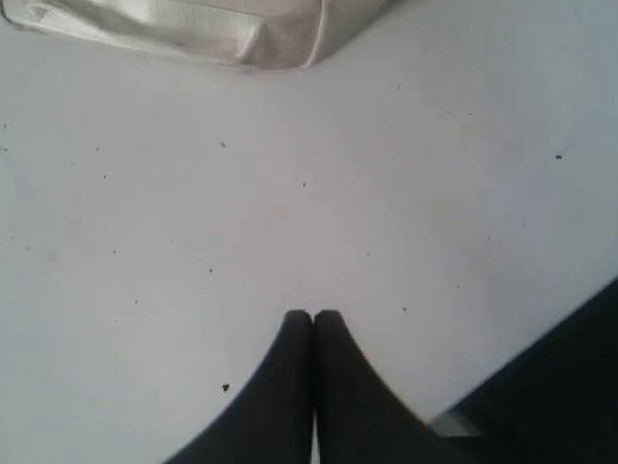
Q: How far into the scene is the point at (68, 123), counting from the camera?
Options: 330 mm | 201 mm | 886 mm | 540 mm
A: 330 mm
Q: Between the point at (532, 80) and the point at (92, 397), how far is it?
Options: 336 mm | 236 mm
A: 336 mm
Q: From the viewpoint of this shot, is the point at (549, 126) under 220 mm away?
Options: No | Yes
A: No
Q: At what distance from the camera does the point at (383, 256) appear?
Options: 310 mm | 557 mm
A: 310 mm
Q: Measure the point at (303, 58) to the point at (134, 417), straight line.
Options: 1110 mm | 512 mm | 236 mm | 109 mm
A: 236 mm
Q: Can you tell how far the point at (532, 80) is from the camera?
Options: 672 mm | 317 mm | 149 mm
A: 317 mm
